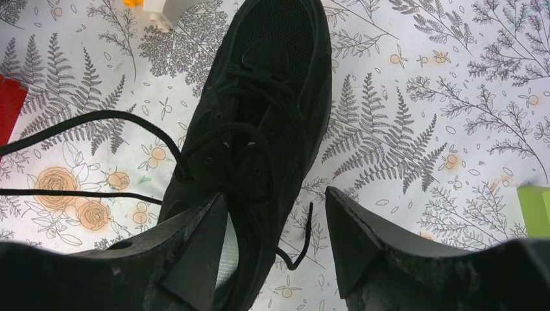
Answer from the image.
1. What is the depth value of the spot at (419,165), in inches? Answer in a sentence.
I'd estimate 10.1 inches.
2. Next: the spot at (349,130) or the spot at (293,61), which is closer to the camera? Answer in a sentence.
It looks like the spot at (293,61) is nearer.
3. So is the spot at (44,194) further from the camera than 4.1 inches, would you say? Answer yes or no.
Yes
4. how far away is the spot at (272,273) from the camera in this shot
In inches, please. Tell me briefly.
Roughly 10.1 inches from the viewpoint.
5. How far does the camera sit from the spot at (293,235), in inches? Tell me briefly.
Roughly 10.1 inches from the viewpoint.
